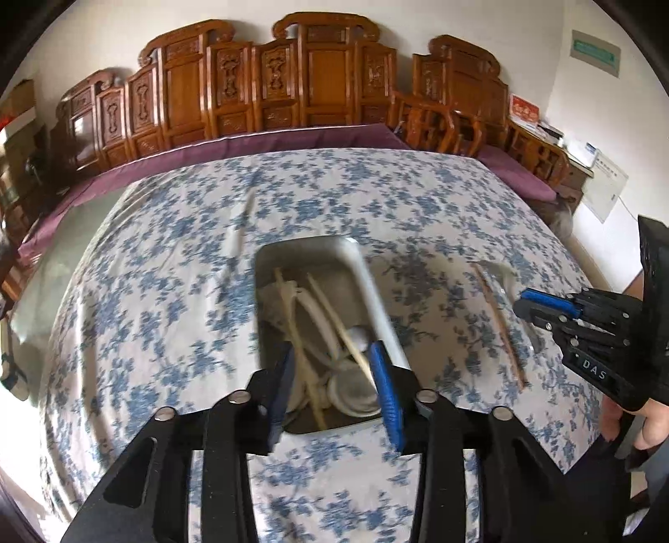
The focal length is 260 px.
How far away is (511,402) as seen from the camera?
22.6cm

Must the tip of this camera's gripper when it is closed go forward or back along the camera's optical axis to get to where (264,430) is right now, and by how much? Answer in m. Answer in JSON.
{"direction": "back", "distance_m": 0.060}

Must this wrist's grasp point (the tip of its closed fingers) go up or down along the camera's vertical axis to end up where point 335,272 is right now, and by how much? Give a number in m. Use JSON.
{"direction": "up", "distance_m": 0.050}

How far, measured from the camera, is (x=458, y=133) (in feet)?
2.23

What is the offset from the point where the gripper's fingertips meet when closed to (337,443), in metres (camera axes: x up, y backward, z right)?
(-0.113, -0.076, 0.003)

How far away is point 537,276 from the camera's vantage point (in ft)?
1.18

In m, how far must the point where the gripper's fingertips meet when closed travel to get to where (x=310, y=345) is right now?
0.13

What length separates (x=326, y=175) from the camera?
50.8 cm

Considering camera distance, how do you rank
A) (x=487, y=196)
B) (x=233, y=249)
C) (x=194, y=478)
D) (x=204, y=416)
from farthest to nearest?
(x=487, y=196), (x=233, y=249), (x=194, y=478), (x=204, y=416)

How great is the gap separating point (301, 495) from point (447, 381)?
18.9 cm

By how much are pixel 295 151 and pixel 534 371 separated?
0.68 metres

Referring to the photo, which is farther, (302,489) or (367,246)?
(367,246)

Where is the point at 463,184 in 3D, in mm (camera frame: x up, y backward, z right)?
(244, -541, 316)

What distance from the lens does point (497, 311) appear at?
30.9cm

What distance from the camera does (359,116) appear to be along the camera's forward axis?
1083 millimetres

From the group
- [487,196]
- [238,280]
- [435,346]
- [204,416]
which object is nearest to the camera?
[204,416]

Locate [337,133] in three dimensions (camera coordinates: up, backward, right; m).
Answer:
(0.669, -0.998, 0.015)

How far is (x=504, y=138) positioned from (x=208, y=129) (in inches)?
67.40

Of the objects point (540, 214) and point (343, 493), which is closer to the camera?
point (343, 493)

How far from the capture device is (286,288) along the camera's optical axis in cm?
29.3

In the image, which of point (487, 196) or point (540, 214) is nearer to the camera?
point (487, 196)

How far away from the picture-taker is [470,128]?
739mm

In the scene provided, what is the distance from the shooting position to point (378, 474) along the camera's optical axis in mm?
186

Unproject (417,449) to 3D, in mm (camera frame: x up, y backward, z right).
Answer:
(-53, -68, 27)

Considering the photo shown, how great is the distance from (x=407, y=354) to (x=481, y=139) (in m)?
0.85

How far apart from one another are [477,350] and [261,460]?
10.52 inches

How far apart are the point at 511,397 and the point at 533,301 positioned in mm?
145
